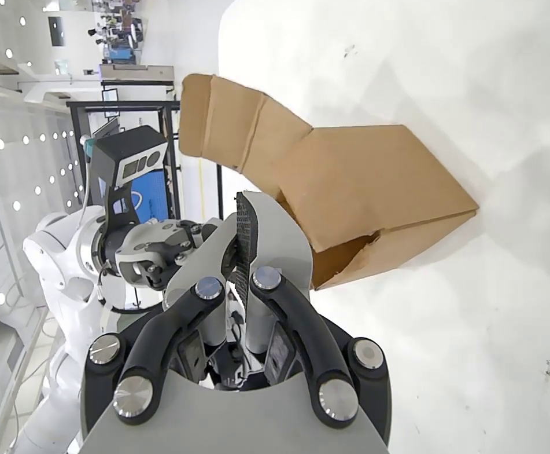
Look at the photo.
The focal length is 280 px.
- the carton at 368,181 depth from viewpoint: 156 millimeters
- farther-by the point at 15,128 vs the point at 235,74: 3561 millimeters
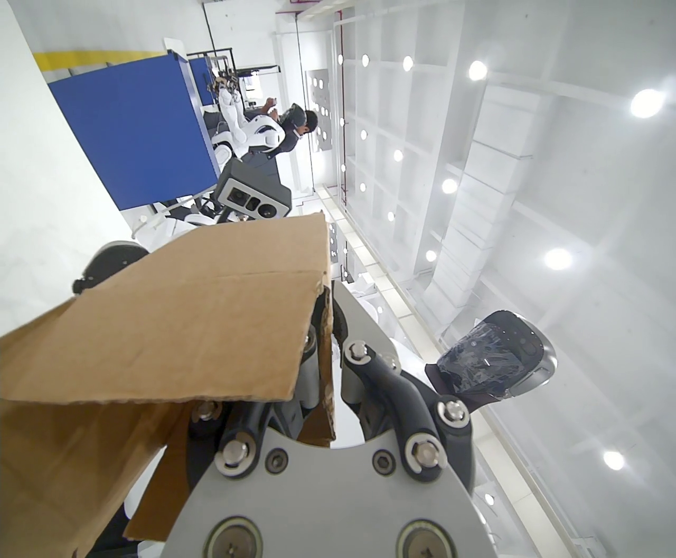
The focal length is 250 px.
- the point at 498,33 depth from viewpoint: 2822 millimeters
- farther-by the point at 204,63 vs the point at 510,321: 1684 millimeters
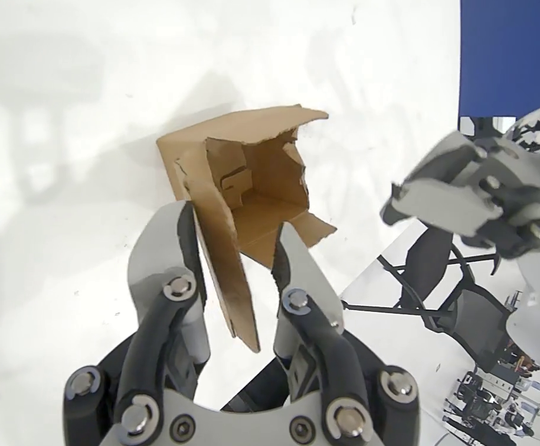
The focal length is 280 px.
- the point at 56,393 depth from viewpoint: 215 millimeters
- farther-by the point at 238,371 vs the point at 55,160: 179 millimeters
